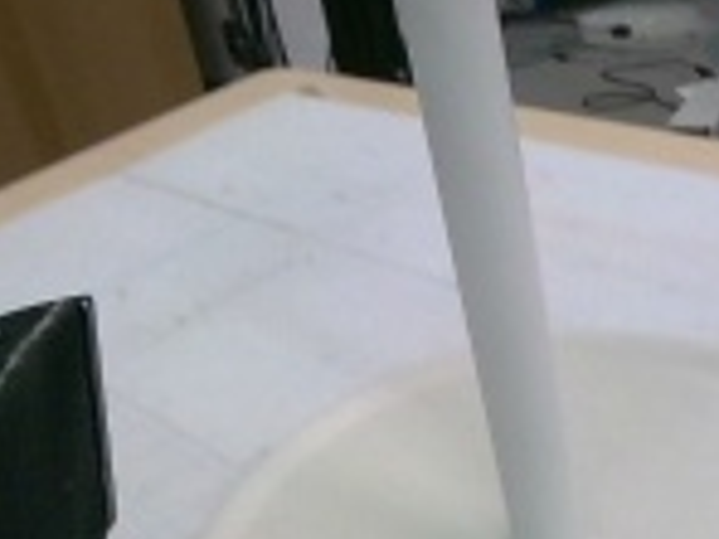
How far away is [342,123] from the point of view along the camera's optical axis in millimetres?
631

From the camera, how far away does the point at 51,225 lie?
1.930 feet

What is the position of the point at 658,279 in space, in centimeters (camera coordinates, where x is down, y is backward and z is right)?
(0.4, -40.7, 11.6)

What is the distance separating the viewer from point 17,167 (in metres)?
2.023

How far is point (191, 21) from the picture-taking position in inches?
93.23

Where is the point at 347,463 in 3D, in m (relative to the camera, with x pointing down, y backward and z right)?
(0.061, -0.328, -0.004)

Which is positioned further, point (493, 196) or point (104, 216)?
point (104, 216)

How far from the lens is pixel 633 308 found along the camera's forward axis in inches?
15.47

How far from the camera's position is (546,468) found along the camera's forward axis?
252 millimetres

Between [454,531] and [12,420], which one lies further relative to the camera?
[454,531]

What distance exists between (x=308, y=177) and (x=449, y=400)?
0.826 feet

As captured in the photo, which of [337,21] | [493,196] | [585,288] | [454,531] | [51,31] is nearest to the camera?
[493,196]

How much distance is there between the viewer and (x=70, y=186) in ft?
2.260

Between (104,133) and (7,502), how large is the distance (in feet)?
6.942

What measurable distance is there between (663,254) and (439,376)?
123mm

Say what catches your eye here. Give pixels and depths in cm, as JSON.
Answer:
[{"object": "pole", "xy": [473, 148], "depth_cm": 21.4}]

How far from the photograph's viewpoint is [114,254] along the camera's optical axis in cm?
53.7

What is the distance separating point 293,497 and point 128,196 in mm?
319
